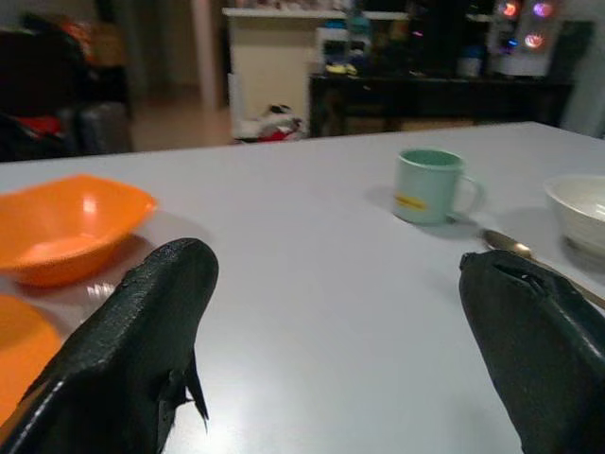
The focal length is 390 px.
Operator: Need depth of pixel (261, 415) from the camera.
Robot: Depth: 254 mm.
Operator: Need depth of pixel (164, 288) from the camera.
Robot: Depth: 73 mm.
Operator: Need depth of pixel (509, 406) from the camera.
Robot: Depth: 79 mm.
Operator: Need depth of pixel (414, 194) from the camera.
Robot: Depth: 465 mm.
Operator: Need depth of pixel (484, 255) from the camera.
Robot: Depth: 92 mm.
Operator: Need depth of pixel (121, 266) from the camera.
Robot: Depth: 393 mm.
